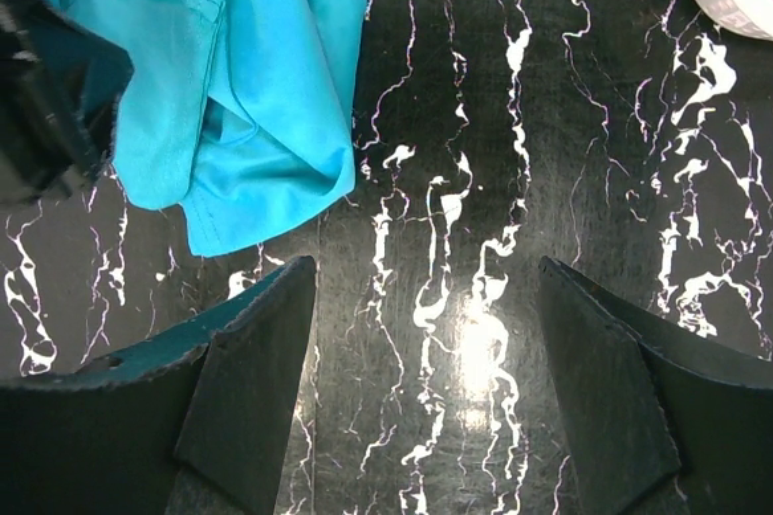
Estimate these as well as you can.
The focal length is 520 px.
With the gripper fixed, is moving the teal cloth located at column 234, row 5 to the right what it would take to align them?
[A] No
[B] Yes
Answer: B
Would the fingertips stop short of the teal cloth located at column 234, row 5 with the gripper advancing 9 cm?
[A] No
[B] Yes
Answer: B
